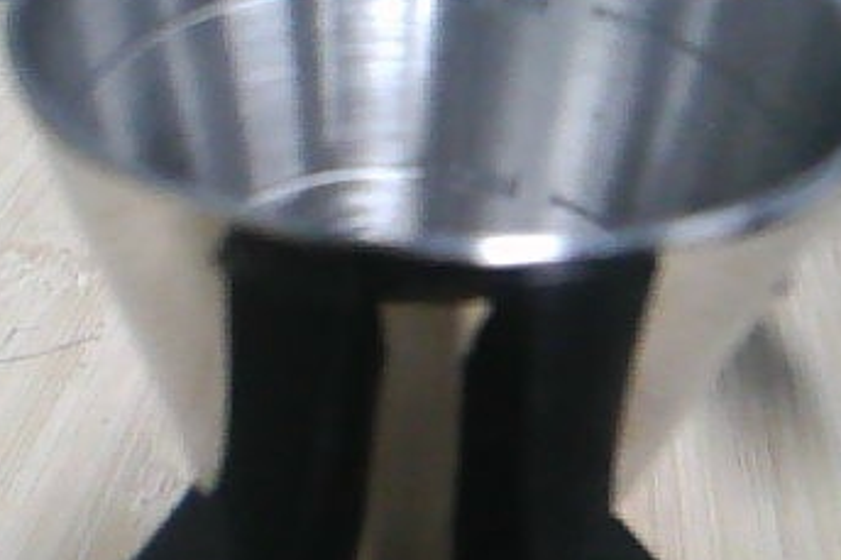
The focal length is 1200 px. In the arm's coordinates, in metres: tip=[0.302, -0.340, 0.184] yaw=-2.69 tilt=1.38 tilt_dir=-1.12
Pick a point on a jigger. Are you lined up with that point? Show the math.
Jigger: at (448, 155)
Going straight down, the gripper lands at: (388, 491)
Offset right in the image ≈ 0.003 m
Offset up in the image ≈ -0.008 m, ignoring height (the point only appears above the landing spot because of the viewpoint)
Image right, in the arm's axes = (cos(yaw), sin(yaw)) = (cos(-2.69), sin(-2.69)) = (-0.900, -0.436)
Image up, in the arm's axes = (-sin(yaw), cos(yaw)) = (0.436, -0.900)
Move = offset right × image right + offset up × image up = 0.003 × (-0.900, -0.436) + (-0.008) × (0.436, -0.900) = (-0.006, 0.006) m
Goal = tip + move = (0.302, -0.340) + (-0.006, 0.006) = (0.296, -0.334) m
Distance to move = √((-0.006)² + 0.006²) = 0.008 m
Lined up (within 0.02 m)? 0.008 < 0.02, so yes
